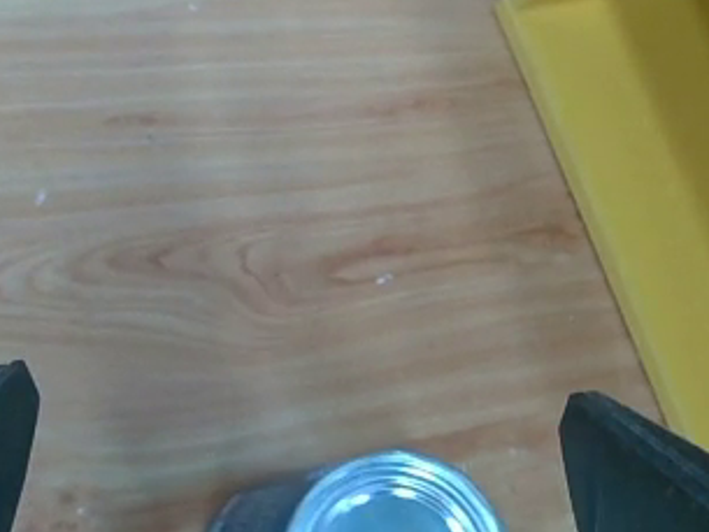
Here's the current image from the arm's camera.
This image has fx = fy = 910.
If you measured from the camera, would pixel (61, 493) or pixel (470, 61) be closer?
pixel (61, 493)
Find the depth of pixel (412, 423).
17.0 inches
What's the depth of pixel (426, 509) in this frame?
12.0 inches
I'd like the distance from the camera to pixel (389, 391).
17.0 inches
Pixel (528, 326) is how far from the camera?
18.6 inches
what depth is pixel (696, 182) at
20.8 inches
